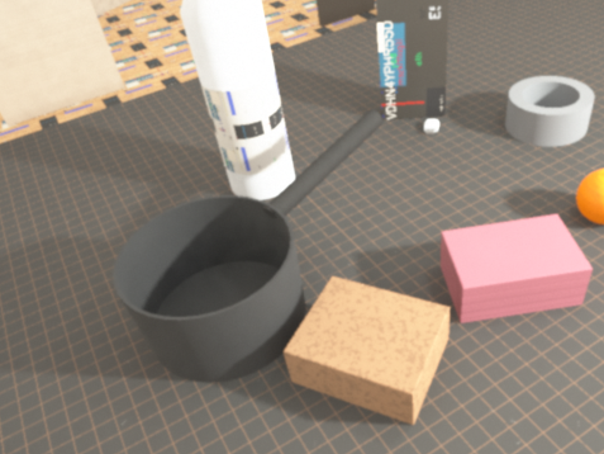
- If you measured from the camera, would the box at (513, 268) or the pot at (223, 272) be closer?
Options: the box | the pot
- the box
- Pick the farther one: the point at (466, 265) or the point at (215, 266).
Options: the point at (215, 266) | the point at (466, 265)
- the point at (215, 266)
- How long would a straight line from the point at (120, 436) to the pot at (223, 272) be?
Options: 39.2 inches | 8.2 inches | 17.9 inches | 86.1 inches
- 8.2 inches
